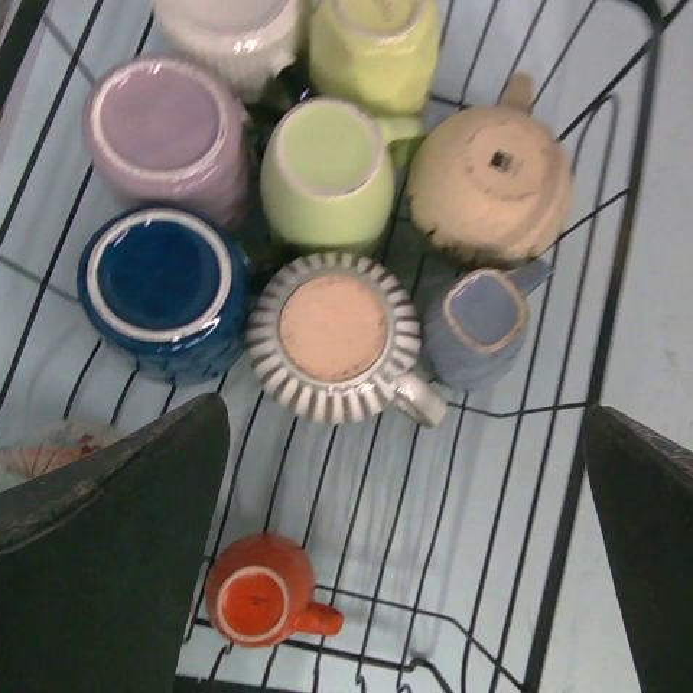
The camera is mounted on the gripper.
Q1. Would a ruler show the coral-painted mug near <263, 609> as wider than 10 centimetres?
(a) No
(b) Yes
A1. (a) No

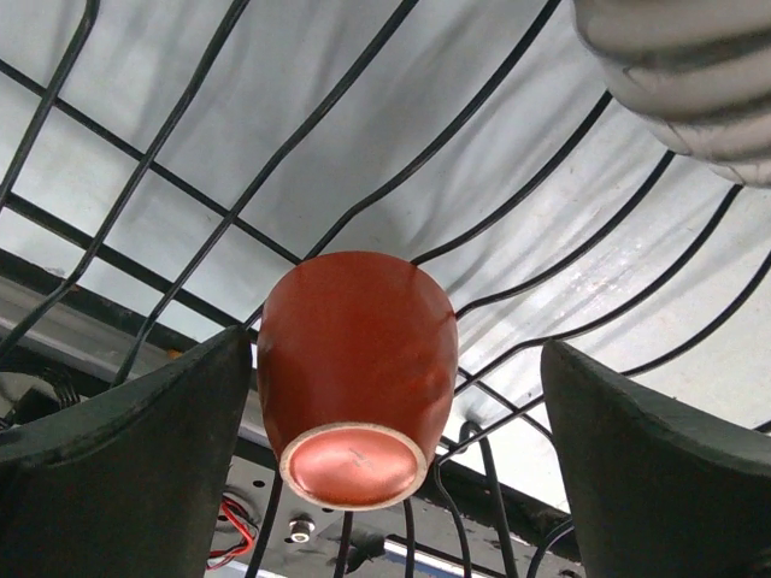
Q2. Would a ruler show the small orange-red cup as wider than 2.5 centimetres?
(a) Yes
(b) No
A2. (a) Yes

